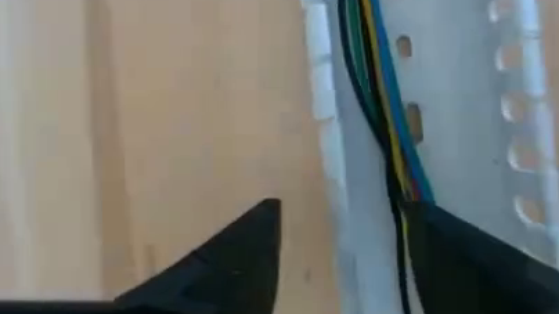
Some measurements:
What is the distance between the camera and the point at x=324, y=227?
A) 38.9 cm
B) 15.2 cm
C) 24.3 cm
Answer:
B
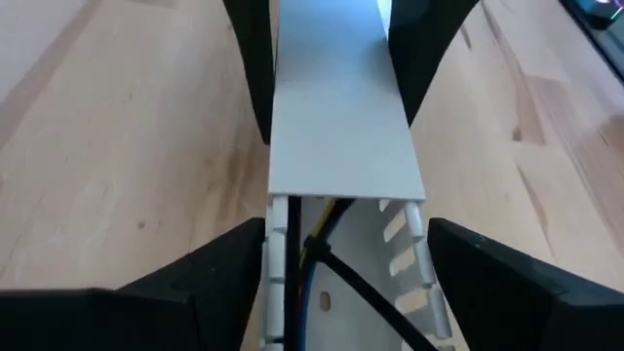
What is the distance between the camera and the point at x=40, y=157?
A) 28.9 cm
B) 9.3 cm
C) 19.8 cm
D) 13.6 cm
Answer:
D
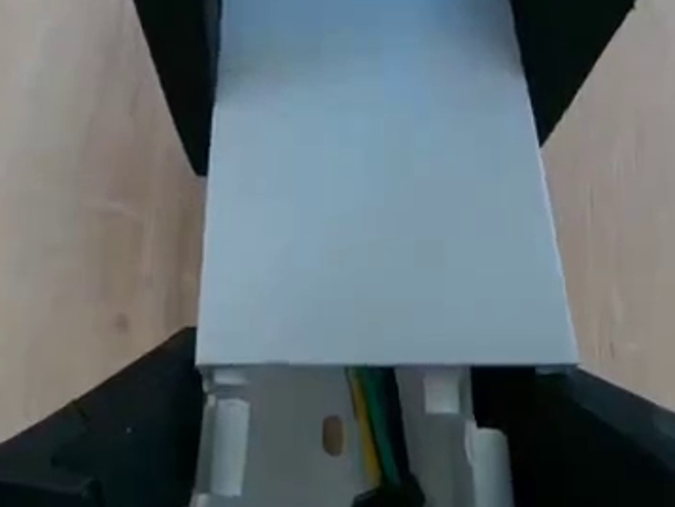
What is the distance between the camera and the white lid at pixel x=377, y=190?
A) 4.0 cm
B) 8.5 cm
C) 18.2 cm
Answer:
B
